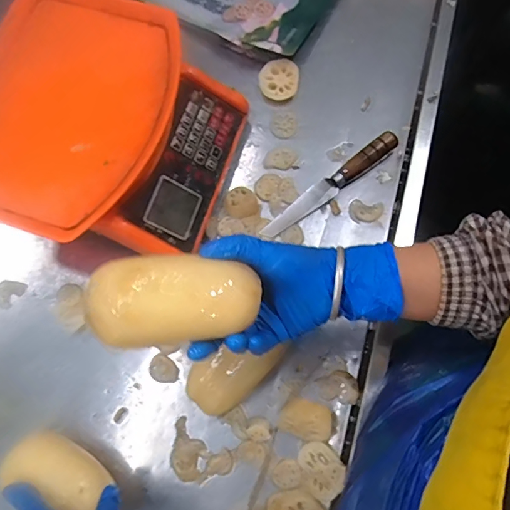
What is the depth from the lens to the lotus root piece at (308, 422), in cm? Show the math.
Opposite edges: (278, 419), (332, 419)
Real size parallel to the image plane ≈ 5.7 cm
Size in pixels = 332 - 278 = 54 px
Focal length ≈ 430 px
Depth = focal length × real size / size in pixels = 430 × 5.7 / 54 = 45.4 cm
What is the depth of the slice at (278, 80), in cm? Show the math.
Opposite edges: (279, 58), (279, 101)
Real size parallel to the image plane ≈ 5.8 cm
Size in pixels = 101 - 58 = 43 px
Depth = focal length × real size / size in pixels = 430 × 5.8 / 43 = 58.0 cm
